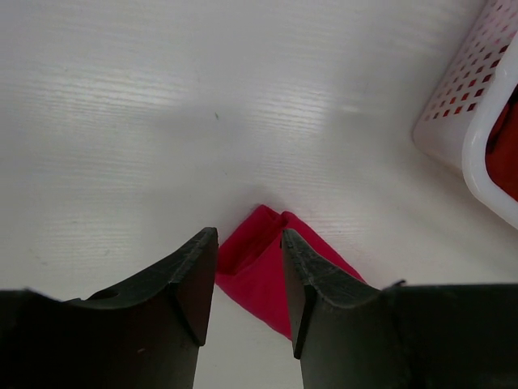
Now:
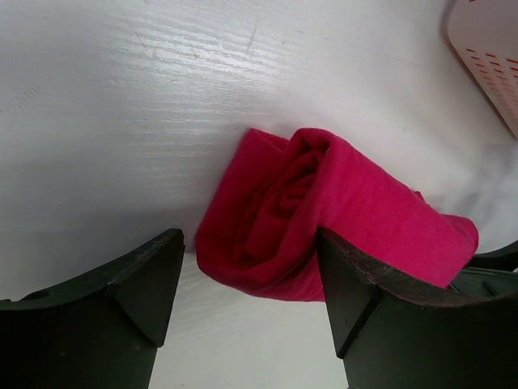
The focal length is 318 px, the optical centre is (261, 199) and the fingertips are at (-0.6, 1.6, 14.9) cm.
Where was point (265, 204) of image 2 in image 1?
[255, 249]
